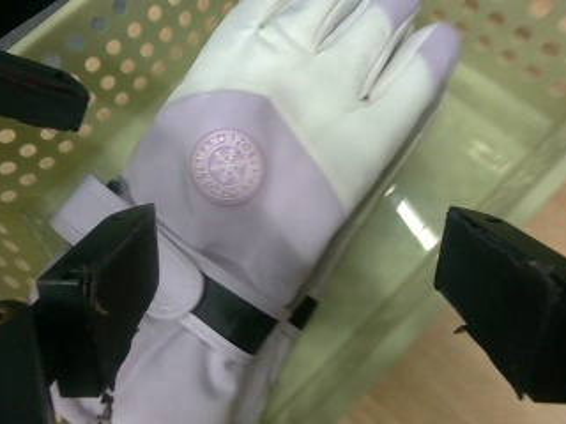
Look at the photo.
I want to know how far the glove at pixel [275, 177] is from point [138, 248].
8.4 cm.
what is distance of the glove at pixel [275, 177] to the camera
15.7 cm.
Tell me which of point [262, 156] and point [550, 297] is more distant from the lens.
Point [262, 156].
